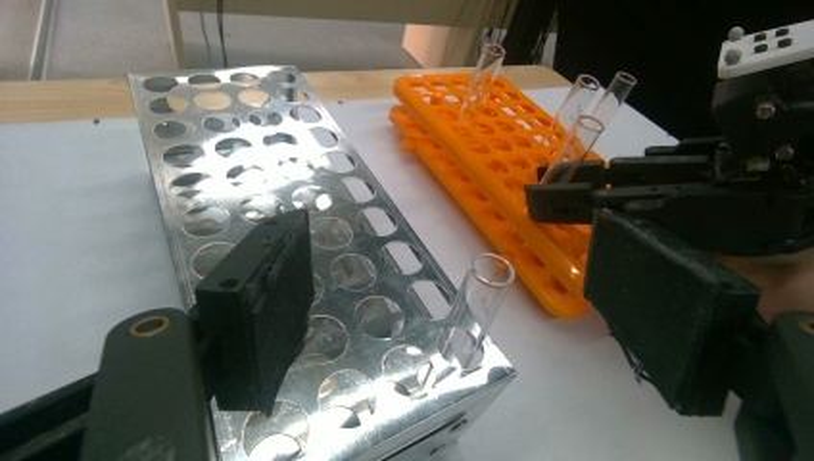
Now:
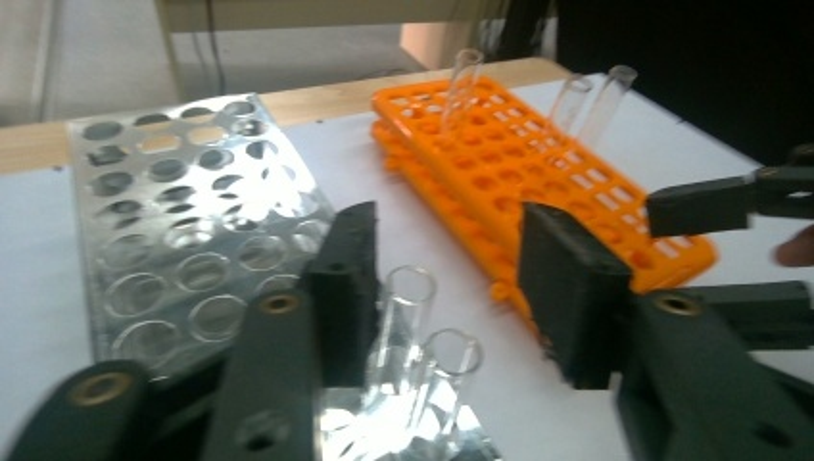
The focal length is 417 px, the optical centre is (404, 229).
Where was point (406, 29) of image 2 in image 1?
[409, 30]
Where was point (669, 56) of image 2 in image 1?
[661, 78]
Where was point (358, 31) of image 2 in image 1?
[361, 28]
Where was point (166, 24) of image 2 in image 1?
[172, 1]
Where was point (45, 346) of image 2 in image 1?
[95, 275]
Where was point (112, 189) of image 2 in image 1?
[175, 134]
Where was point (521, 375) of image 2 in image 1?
[519, 335]
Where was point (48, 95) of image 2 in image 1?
[45, 60]
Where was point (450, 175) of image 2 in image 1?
[465, 157]
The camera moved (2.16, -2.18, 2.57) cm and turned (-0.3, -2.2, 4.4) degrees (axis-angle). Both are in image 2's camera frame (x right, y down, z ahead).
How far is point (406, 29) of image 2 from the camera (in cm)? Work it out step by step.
In image 1: (409, 30)
Lens distortion: small
With the camera's turn undone = (409, 30) rotated by (0.3, 2.2, -4.4) degrees = (410, 27)
Shift in x = 410 − 406 = 4 px, too small to triangulate
Depth by eye ≈ 222.0 cm
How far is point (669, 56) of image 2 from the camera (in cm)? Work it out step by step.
In image 1: (661, 78)
Lens distortion: small
With the camera's turn undone = (661, 78) rotated by (0.3, 2.2, -4.4) degrees = (671, 51)
Shift in y = 51 − 56 = -5 px, too small to triangulate
Depth by eye ≈ 104.9 cm
